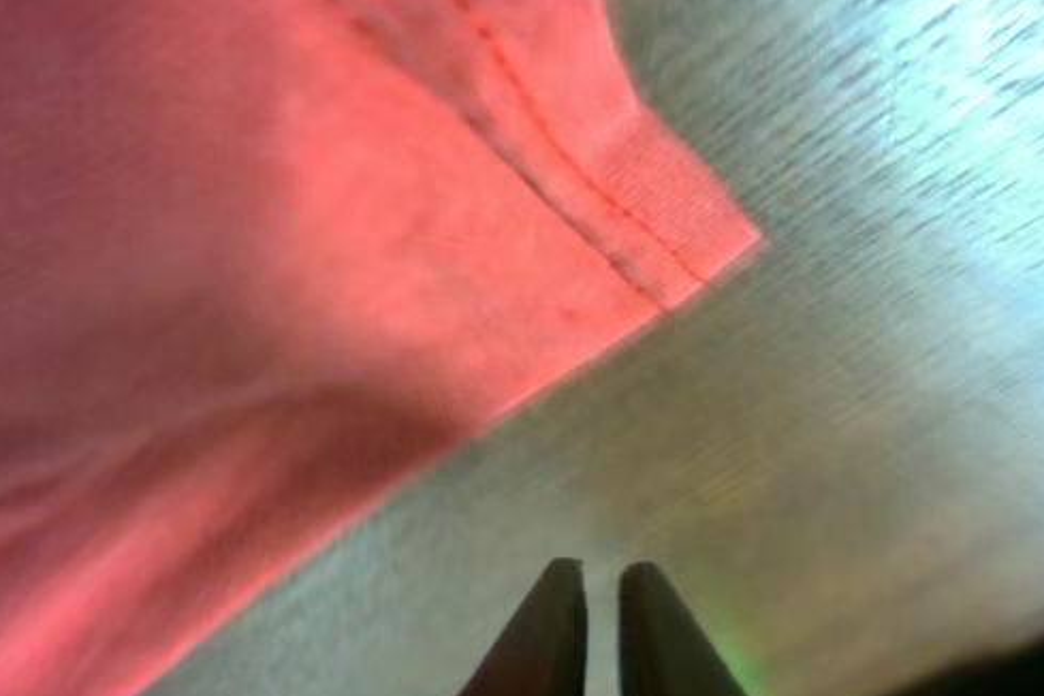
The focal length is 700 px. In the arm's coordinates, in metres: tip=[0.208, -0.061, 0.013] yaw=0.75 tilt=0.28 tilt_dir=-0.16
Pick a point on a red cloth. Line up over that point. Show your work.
Red cloth: pixel (319, 197)
Spot straight below the gripper: (570, 442)
Offset right in the picture: about -0.030 m
Offset up in the picture: about 0.048 m
Picture right, in the arm's axes = (cos(yaw), sin(yaw)) = (cos(0.75), sin(0.75)) = (0.732, 0.682)
Picture up, in the arm's axes = (-sin(yaw), cos(yaw)) = (-0.682, 0.732)
Move = offset right * picture right + offset up * picture up = -0.030 * (0.732, 0.682) + 0.048 * (-0.682, 0.732) = (-0.055, 0.015) m
New position = tip + move = (0.208, -0.061) + (-0.055, 0.015) = (0.153, -0.046) m
Length of the move = sqrt((-0.055)^2 + 0.015^2) = 0.057 m
Already lined up (within 0.02 m)? 0.057 >= 0.02, so no
